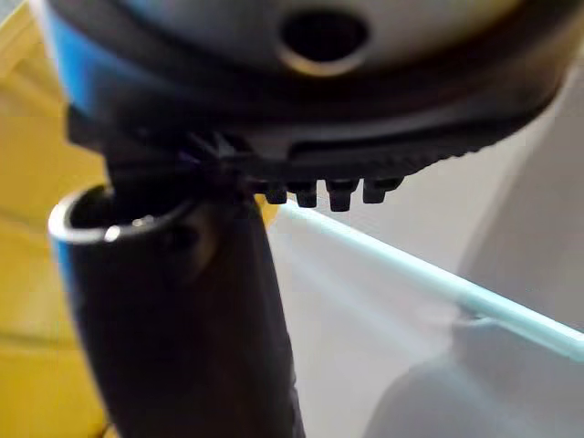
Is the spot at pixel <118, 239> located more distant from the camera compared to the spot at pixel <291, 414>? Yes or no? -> No
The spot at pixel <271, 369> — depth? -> Approximately 7.6cm
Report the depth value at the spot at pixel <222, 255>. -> Approximately 6.3cm
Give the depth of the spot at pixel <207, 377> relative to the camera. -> Approximately 6.6cm
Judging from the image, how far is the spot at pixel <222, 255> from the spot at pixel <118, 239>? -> Approximately 2.1cm
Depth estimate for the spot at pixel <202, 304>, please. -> Approximately 6.3cm
